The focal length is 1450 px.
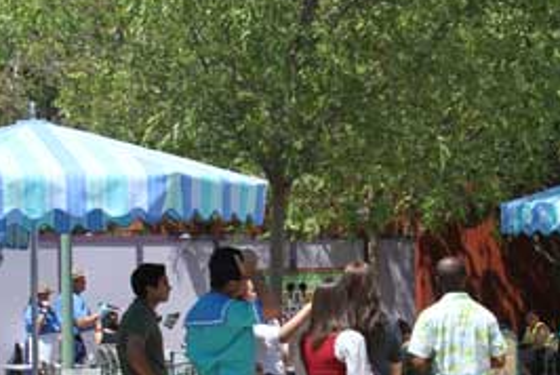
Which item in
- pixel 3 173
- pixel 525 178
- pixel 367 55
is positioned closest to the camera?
pixel 3 173

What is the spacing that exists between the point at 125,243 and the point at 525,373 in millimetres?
6246

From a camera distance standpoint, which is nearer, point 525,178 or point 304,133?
point 304,133

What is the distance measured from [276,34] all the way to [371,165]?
1521 millimetres

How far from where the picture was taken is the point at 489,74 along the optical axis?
465 inches

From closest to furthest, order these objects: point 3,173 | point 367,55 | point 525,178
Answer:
point 3,173 < point 367,55 < point 525,178

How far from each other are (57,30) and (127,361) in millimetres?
3968

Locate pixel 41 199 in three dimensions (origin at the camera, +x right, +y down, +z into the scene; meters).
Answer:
(-1.22, 0.06, 7.44)

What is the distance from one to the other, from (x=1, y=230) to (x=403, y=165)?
3474mm

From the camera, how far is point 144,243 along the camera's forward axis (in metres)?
21.9

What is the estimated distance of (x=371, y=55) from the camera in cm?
1167

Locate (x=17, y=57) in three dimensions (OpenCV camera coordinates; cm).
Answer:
(-244, -120, 1368)

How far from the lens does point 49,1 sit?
1208cm

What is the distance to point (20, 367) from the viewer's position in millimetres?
18159

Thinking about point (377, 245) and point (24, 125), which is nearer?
point (24, 125)

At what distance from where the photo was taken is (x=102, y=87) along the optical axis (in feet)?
39.6

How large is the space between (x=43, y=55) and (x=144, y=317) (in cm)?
459

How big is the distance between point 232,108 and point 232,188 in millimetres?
3652

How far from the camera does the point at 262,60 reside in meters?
11.3

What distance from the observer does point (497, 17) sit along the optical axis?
11.9 m

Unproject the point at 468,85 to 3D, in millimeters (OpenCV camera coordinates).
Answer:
(1542, -835, 11851)

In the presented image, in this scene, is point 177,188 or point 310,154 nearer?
point 177,188

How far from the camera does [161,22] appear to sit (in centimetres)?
1121
